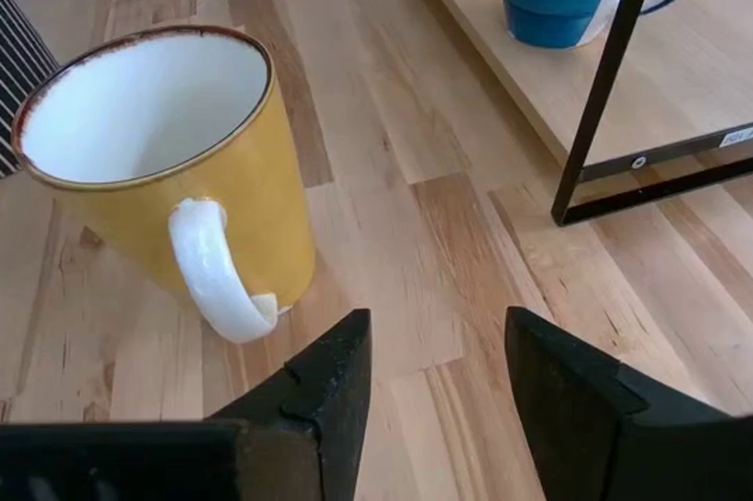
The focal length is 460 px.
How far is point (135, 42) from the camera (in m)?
0.190
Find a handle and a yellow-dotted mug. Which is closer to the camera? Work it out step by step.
Handle: pixel (242, 313), depth ≈ 14.7 cm
Yellow-dotted mug: pixel (152, 129), depth ≈ 20.6 cm
Compare the depths: 14.7 < 20.6
Closer: handle
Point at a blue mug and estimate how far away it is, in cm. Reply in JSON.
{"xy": [554, 21], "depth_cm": 27.0}
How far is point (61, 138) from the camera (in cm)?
17.0
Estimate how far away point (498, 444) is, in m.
0.197
